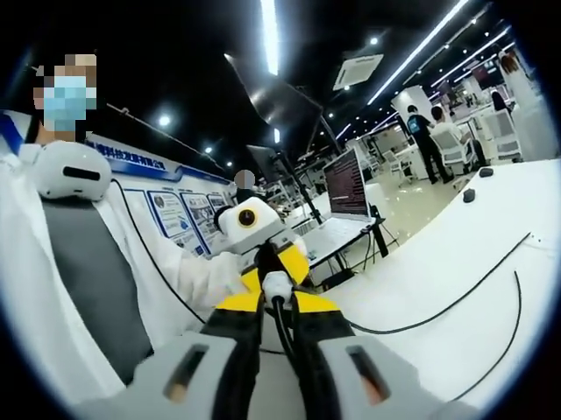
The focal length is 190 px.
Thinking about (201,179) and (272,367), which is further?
(201,179)

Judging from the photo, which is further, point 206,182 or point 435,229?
point 206,182

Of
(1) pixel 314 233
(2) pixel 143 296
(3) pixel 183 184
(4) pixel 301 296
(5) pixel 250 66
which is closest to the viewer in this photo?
(4) pixel 301 296

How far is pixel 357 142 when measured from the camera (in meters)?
5.000

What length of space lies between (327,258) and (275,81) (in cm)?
53.2

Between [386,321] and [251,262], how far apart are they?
34.9cm

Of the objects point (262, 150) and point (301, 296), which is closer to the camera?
point (301, 296)

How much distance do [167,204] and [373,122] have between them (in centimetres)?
601.0

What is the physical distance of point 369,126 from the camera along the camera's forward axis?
5.120m

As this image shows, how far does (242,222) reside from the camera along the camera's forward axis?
251 mm

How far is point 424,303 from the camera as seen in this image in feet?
0.921

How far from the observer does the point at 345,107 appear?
430.1 cm

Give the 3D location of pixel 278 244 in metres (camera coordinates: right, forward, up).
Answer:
(-0.003, 0.220, -0.041)

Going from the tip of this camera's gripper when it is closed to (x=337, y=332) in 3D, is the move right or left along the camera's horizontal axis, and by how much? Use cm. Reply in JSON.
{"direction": "right", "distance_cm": 2.0}

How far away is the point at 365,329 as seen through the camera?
0.324m

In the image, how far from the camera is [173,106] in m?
1.972

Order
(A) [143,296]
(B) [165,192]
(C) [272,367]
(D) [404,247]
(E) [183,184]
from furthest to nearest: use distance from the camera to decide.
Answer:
1. (E) [183,184]
2. (B) [165,192]
3. (D) [404,247]
4. (C) [272,367]
5. (A) [143,296]

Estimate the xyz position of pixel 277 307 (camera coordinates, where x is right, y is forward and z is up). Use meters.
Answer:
(-0.002, 0.105, -0.061)

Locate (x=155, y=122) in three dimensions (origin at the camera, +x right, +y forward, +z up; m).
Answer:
(-1.826, 2.008, 1.295)

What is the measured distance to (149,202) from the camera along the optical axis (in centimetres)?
173.5

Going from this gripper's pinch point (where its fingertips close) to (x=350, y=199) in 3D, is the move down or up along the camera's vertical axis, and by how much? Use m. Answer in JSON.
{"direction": "up", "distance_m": 0.105}

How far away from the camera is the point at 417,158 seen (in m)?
3.041

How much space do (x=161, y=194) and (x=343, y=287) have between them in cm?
233.6

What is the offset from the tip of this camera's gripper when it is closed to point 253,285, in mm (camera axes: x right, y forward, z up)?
(-29, 33, -7)

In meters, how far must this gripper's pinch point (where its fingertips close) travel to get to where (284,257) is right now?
0.045

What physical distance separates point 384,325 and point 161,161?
3.120m
